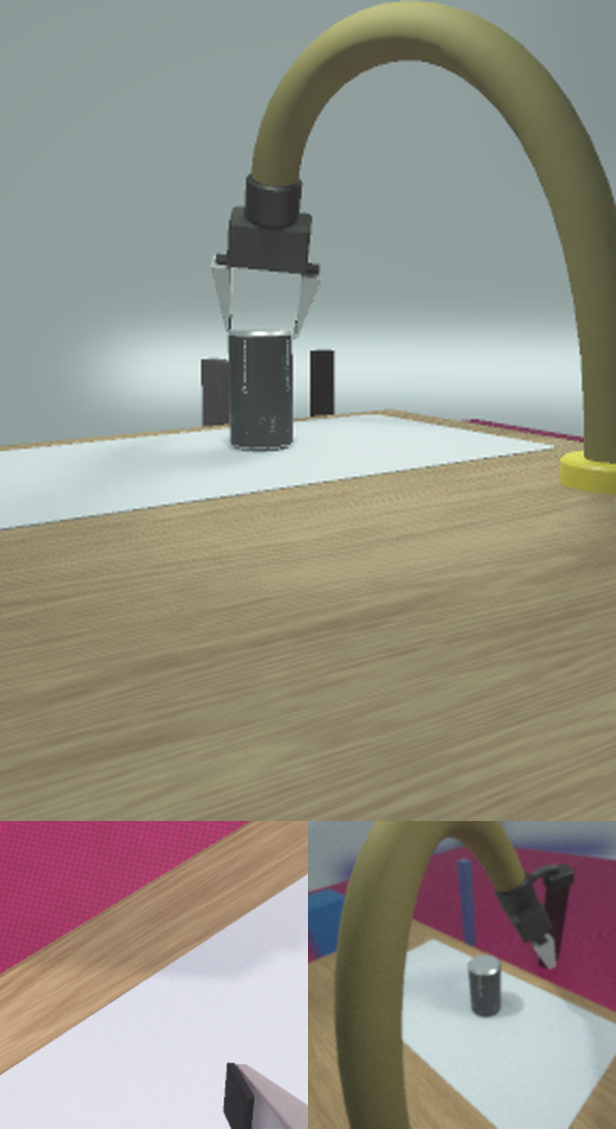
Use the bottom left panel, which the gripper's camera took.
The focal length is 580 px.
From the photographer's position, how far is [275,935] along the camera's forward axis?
26.7 cm

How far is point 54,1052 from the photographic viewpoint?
0.256m

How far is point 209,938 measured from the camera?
0.266 metres

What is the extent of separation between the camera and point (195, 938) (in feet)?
0.877

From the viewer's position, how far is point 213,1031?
25.9cm
